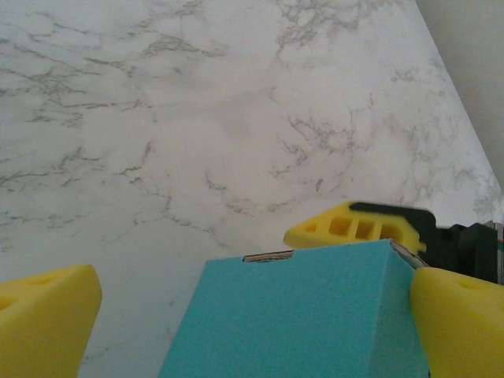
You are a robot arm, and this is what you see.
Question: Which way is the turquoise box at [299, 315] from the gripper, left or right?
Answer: right

